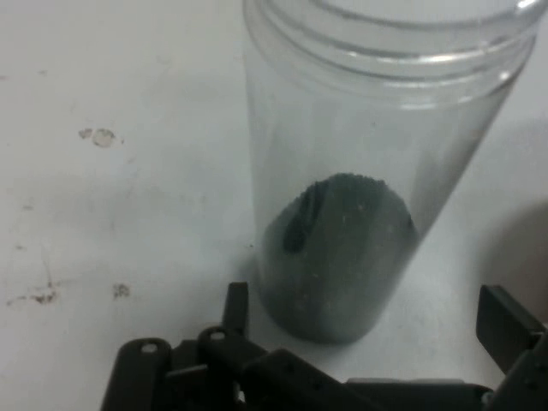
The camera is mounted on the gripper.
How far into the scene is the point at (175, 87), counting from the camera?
12.3 inches or so.
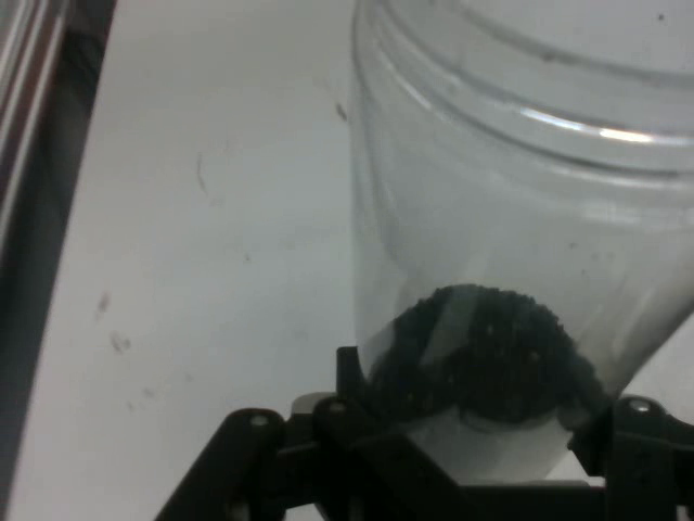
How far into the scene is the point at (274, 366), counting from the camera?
15.4 inches or so.
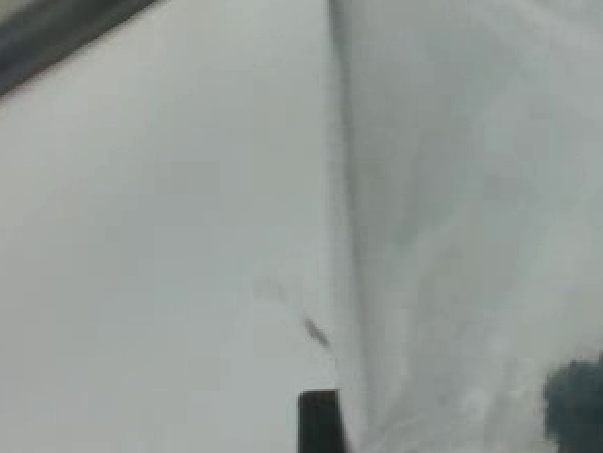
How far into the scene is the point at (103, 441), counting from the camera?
22.5 inches or so.
